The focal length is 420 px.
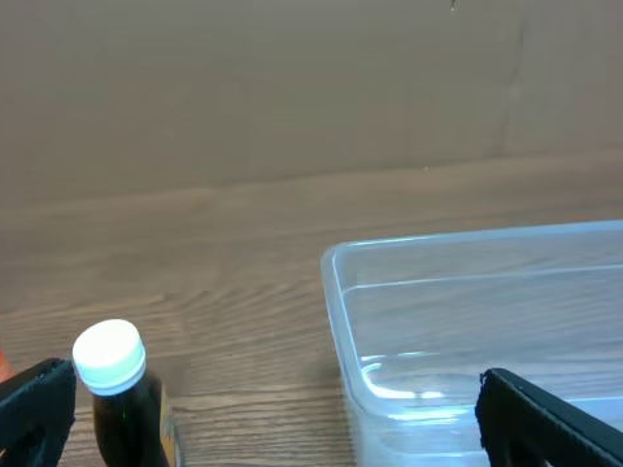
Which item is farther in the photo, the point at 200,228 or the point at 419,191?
the point at 419,191

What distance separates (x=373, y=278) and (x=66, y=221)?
0.440 m

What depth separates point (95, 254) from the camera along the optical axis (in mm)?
457

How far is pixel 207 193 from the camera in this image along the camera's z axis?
0.583 metres

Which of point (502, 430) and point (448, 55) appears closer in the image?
point (502, 430)

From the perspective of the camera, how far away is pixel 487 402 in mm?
97

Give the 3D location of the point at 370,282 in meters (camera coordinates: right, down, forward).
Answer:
(0.038, 0.032, 0.284)

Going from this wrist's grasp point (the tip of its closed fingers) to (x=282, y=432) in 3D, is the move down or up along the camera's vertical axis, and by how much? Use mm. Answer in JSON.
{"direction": "down", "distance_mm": 93}

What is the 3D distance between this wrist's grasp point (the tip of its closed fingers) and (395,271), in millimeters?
200

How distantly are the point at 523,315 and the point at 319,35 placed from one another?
0.409 m

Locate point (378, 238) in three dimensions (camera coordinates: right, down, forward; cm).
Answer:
(7.2, 0.5, 46.9)

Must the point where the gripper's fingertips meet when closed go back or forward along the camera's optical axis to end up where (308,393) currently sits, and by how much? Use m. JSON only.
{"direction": "forward", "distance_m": 0.198}

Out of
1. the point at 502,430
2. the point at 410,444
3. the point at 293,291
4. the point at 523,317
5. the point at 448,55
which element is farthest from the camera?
the point at 448,55

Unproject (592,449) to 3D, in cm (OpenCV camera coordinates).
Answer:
(4.2, 3.3, 6.7)

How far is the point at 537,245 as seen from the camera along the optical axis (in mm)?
287

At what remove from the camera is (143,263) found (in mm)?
438

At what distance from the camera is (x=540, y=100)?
0.626 metres

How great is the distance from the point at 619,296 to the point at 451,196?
26.0 centimetres

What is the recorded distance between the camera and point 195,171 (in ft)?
1.965

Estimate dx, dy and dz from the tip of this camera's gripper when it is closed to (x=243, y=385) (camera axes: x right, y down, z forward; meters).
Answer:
(-0.040, 0.076, 0.205)

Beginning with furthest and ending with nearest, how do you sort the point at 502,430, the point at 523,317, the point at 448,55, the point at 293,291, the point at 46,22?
the point at 448,55, the point at 46,22, the point at 293,291, the point at 523,317, the point at 502,430

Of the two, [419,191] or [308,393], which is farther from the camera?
[419,191]

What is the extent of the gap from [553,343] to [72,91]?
59.3 centimetres

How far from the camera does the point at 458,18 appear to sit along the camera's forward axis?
21.91 inches

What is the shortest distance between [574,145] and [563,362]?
0.471 metres

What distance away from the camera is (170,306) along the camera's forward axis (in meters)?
0.375

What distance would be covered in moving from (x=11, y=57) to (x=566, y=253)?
0.624 meters
